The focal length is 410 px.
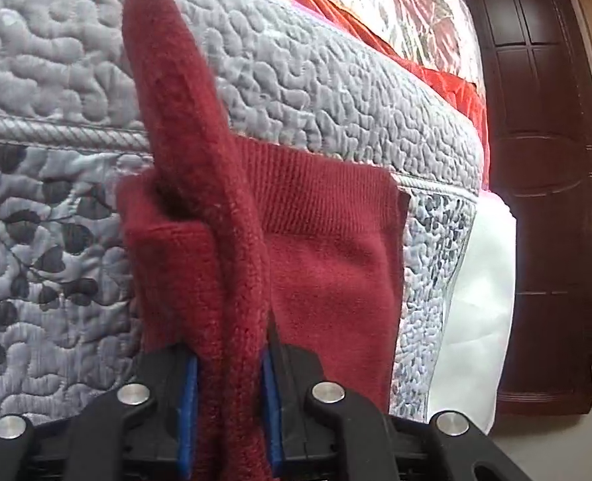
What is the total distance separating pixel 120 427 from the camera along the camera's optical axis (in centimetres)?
6.7

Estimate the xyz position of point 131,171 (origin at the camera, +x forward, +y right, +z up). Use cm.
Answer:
(25.5, -11.0, 4.6)

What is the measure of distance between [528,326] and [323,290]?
1.229 meters

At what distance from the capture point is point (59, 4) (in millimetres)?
193

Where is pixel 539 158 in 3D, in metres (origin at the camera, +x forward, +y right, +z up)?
(1.242, 0.883, 0.268)

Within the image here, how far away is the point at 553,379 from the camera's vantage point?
1223 mm

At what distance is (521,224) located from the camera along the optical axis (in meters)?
1.280

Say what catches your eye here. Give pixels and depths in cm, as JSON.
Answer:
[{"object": "dark wooden door", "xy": [541, 170], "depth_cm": 124.2}, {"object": "garment", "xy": [222, 264], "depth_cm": 9.7}]

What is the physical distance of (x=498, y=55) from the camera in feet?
4.187

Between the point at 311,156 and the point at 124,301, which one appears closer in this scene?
the point at 124,301

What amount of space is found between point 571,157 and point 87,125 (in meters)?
1.504

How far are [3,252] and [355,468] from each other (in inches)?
9.15

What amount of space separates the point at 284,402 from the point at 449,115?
589 mm

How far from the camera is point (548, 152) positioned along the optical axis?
4.028ft

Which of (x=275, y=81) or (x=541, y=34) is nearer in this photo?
(x=275, y=81)

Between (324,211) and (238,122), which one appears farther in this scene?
(324,211)

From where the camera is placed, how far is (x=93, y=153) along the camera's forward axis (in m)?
0.233

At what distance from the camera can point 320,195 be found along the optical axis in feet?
1.204
